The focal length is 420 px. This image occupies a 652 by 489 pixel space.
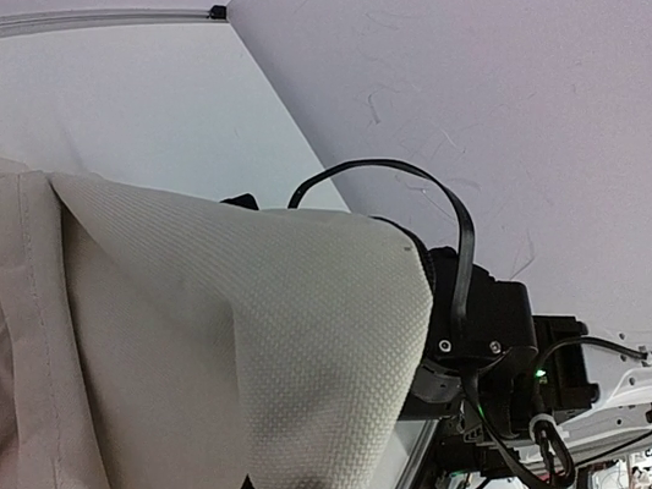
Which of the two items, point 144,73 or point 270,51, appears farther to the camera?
point 270,51

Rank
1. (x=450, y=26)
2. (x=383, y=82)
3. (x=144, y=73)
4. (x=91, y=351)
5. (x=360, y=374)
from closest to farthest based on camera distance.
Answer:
(x=360, y=374), (x=91, y=351), (x=144, y=73), (x=450, y=26), (x=383, y=82)

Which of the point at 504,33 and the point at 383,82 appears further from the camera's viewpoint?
the point at 383,82

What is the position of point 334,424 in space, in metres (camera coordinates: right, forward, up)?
(0.002, 0.074, -0.034)

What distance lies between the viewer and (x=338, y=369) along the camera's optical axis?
8.0 centimetres

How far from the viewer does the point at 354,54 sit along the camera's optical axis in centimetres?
58.0

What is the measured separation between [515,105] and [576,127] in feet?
0.300

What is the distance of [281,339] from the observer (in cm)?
8.6

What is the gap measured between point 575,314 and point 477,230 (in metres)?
0.216

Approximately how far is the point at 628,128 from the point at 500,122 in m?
0.185

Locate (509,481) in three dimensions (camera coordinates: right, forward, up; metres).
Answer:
(0.390, 0.722, -0.494)

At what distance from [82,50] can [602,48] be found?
64.0 cm

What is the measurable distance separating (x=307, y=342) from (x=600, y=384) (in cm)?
24.4

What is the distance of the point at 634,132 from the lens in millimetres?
444

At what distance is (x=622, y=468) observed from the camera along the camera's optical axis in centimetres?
221.8

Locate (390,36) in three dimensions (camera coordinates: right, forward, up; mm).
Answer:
(97, 545, 299)

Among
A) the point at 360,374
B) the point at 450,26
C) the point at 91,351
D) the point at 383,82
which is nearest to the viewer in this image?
the point at 360,374

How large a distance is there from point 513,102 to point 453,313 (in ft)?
1.476

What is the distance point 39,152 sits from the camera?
30.8 cm

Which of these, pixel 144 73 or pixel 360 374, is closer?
pixel 360 374

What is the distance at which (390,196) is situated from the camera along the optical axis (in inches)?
25.40

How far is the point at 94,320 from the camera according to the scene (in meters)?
0.192

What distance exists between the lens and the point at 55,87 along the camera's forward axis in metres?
0.339
